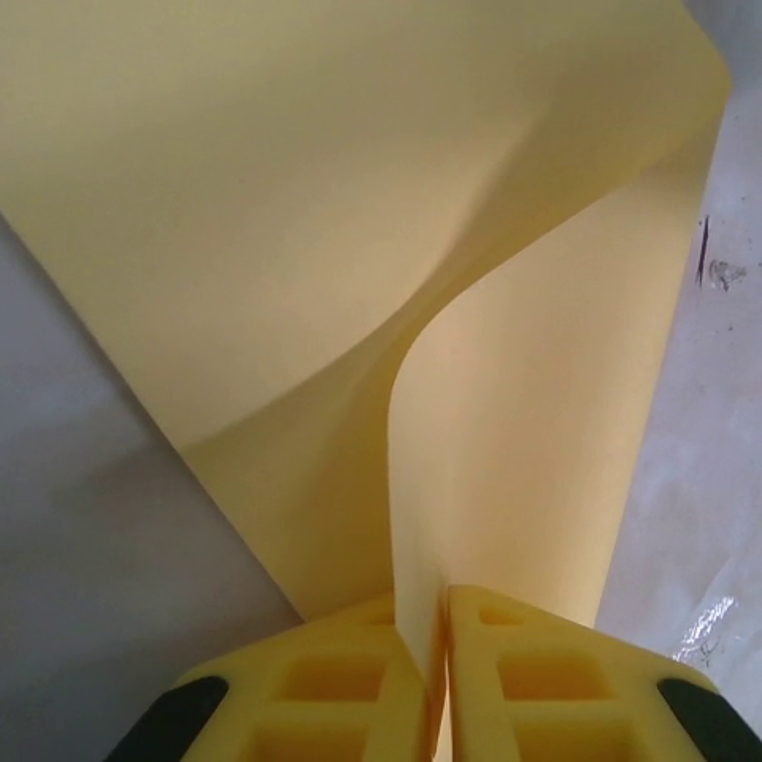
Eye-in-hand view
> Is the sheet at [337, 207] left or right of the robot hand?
The answer is left.
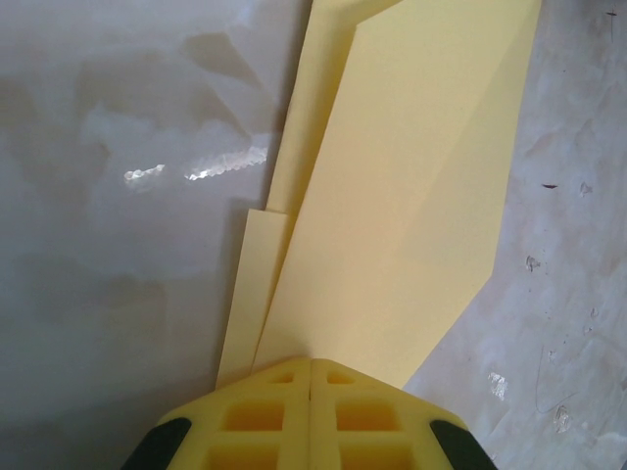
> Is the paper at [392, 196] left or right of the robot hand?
The answer is right.
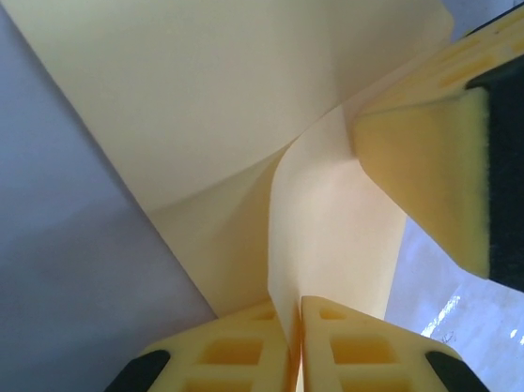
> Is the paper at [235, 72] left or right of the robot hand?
The answer is left.
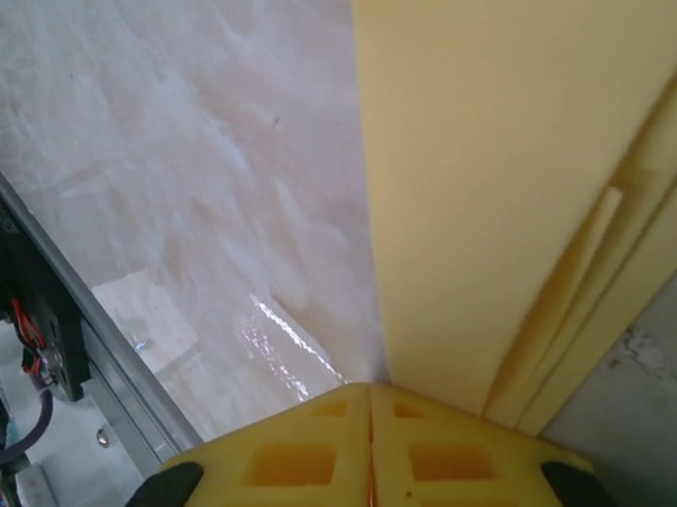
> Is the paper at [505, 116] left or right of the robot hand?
The answer is right.
